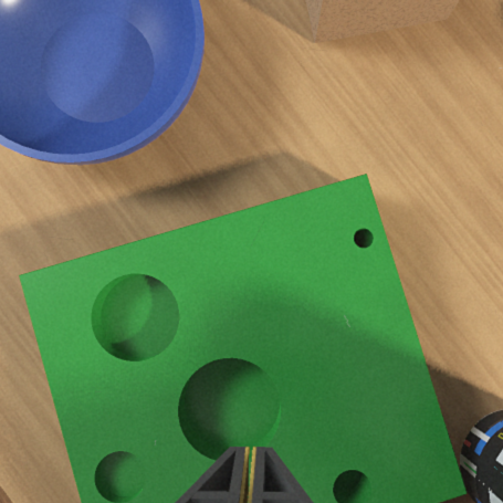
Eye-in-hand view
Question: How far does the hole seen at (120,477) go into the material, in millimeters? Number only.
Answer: 6

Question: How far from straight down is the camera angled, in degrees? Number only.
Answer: 5

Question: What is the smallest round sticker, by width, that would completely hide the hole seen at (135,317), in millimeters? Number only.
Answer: 38

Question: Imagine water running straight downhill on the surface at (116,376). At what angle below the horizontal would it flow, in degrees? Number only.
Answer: 0

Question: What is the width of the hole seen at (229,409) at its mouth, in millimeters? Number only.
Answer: 44

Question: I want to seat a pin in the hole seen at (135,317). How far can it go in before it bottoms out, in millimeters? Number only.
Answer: 12

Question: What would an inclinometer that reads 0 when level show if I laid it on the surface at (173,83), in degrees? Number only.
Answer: 38

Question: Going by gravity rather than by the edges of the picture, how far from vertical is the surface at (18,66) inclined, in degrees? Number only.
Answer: 56

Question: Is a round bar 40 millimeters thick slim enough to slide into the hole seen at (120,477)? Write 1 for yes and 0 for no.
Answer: 0

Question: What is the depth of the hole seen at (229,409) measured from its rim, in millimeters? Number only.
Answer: 16

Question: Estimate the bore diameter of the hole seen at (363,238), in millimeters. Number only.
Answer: 9

